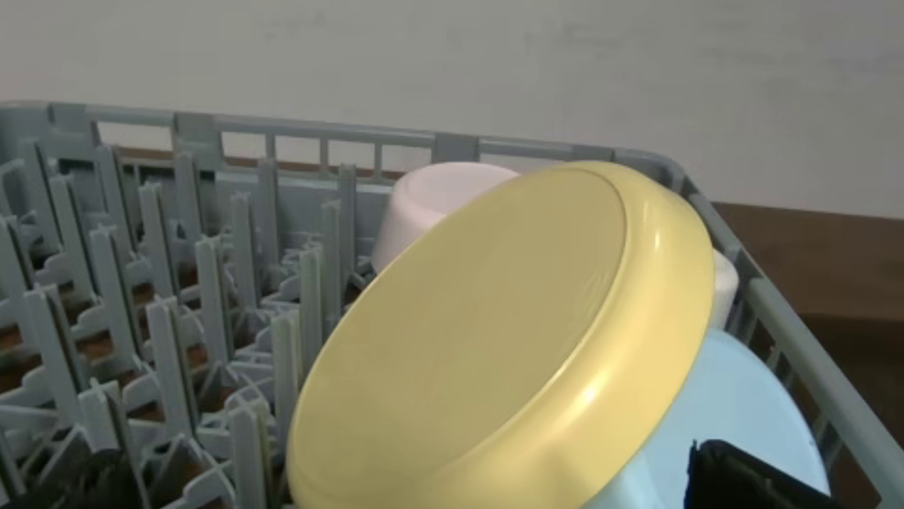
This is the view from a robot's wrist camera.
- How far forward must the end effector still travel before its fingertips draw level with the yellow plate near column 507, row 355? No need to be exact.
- 8 cm
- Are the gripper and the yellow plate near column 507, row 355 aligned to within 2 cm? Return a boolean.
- false
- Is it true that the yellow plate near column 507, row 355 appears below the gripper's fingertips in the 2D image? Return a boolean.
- false
